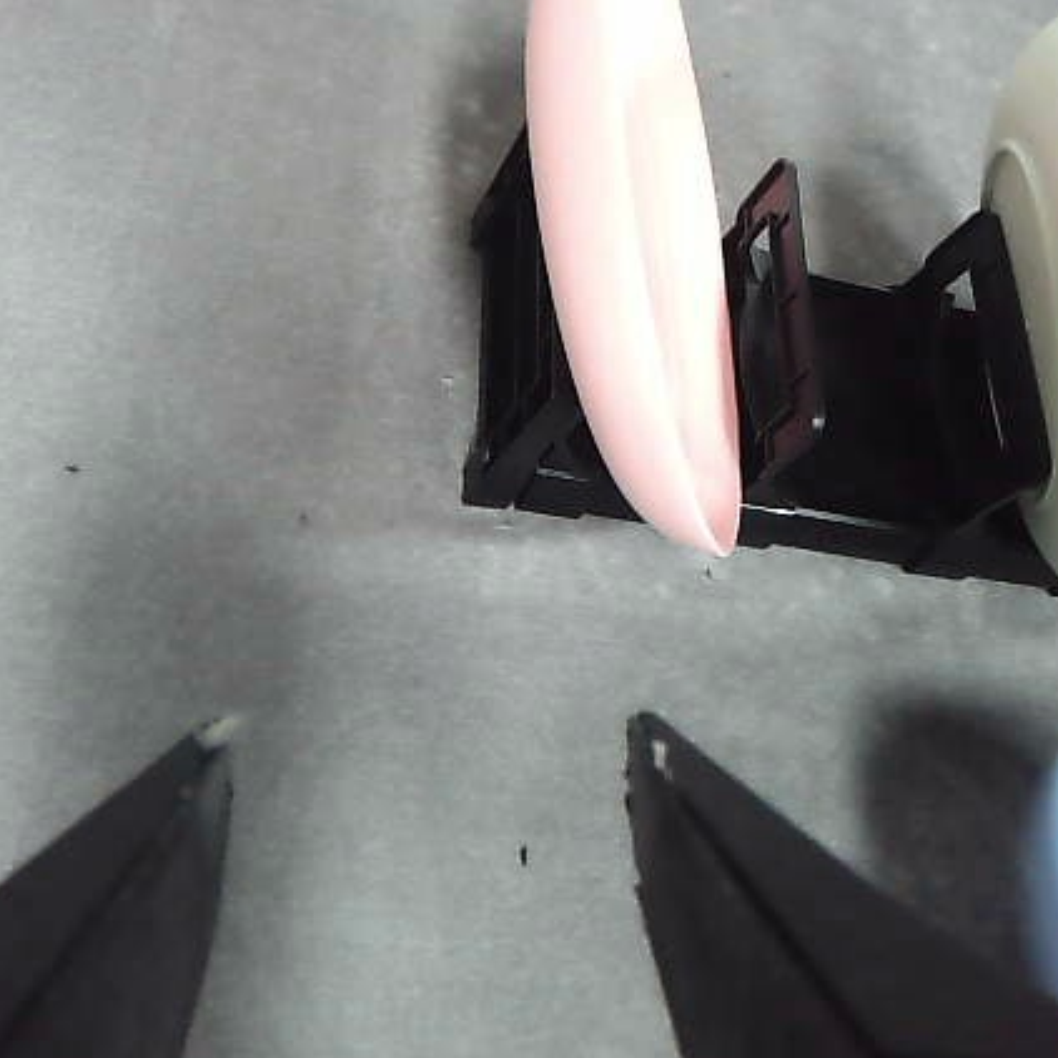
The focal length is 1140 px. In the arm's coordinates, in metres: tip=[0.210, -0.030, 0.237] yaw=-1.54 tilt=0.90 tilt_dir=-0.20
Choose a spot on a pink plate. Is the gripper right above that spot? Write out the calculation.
Pink plate: pixel (628, 206)
Going straight down, the gripper lands at: (213, 969)
Error right in the image ≈ 0.059 m
Error up in the image ≈ 0.140 m
Image right, in the arm's axes = (cos(yaw), sin(yaw)) = (cos(-1.54), sin(-1.54)) = (0.031, -1.000)
Image up, in the arm's axes = (-sin(yaw), cos(yaw)) = (1.000, 0.031)
Move = error right * image right + error up * image up = 0.059 * (0.031, -1.000) + 0.140 * (1.000, 0.031) = (0.142, -0.055) m
Goal = tip + move = (0.210, -0.030) + (0.142, -0.055) = (0.352, -0.085) m
Distance to move = sqrt(0.142^2 + (-0.055)^2) = 0.152 m
Lined up (within 0.02 m)? 0.152 >= 0.02, so no
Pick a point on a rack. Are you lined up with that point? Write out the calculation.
Rack: pixel (866, 414)
Going straight down, the gripper lands at: (213, 969)
Error right in the image ≈ 0.224 m
Error up in the image ≈ 0.197 m
Image right, in the arm's axes = (cos(yaw), sin(yaw)) = (cos(-1.54), sin(-1.54)) = (0.031, -1.000)
Image up, in the arm's axes = (-sin(yaw), cos(yaw)) = (1.000, 0.031)
Move = error right * image right + error up * image up = 0.224 * (0.031, -1.000) + 0.197 * (1.000, 0.031) = (0.204, -0.218) m
Goal = tip + move = (0.210, -0.030) + (0.204, -0.218) = (0.414, -0.248) m
Distance to move = sqrt(0.204^2 + (-0.218)^2) = 0.299 m
Lined up (within 0.02 m)? 0.299 >= 0.02, so no
